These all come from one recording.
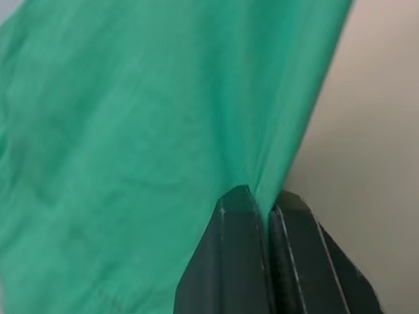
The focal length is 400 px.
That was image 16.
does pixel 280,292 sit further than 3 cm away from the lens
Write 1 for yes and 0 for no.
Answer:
1
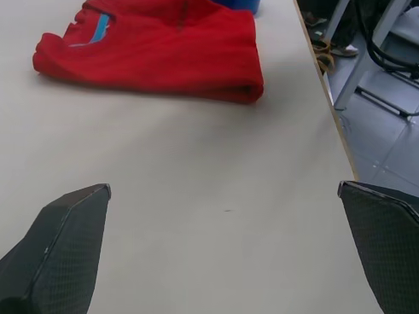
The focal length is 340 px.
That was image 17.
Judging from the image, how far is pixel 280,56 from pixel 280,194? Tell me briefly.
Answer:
Around 21.7 cm.
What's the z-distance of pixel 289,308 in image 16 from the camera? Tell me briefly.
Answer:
Approximately 6.2 cm.
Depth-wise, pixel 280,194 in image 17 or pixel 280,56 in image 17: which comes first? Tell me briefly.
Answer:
That would be pixel 280,194 in image 17.
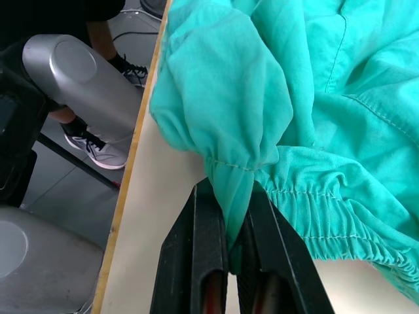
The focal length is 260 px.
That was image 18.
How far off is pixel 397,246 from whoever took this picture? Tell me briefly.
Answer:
Approximately 9.2 cm.
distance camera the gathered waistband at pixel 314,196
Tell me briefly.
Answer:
Around 9.9 cm.
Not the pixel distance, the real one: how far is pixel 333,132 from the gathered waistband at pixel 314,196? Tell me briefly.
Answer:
~3.8 cm
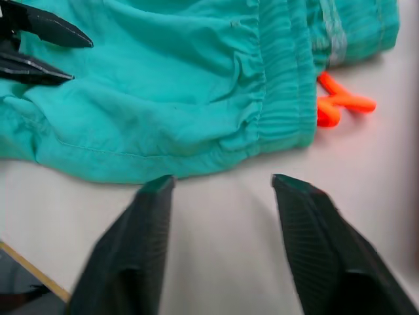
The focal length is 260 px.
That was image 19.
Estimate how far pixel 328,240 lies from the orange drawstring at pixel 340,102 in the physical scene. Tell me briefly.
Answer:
The distance is about 9.1 cm.
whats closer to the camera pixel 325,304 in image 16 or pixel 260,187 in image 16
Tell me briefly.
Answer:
Pixel 325,304 in image 16 is the nearer one.
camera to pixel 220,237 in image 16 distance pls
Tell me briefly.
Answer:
About 7.0 cm from the camera.
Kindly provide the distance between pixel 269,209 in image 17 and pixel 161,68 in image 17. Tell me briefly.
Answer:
Around 16.4 cm.
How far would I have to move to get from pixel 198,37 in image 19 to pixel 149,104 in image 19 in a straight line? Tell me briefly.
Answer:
approx 4.8 cm
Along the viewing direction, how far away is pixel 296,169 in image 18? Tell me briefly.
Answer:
Depth: 10.3 cm.
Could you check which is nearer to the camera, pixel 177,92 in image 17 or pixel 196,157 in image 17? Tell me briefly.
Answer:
Pretty sure it's pixel 196,157 in image 17.
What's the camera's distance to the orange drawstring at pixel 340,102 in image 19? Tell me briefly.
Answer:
Roughly 13.0 cm from the viewpoint.
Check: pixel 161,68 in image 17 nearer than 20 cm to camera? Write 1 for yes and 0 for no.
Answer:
0
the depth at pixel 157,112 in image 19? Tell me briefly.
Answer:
Roughly 13.2 cm from the viewpoint.
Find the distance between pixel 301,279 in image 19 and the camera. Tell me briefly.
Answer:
About 7.5 cm from the camera.
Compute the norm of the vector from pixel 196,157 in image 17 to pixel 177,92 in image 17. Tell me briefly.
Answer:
approx 8.1 cm
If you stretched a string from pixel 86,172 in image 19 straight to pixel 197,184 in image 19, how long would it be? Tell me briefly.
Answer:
The distance is about 6.3 cm.
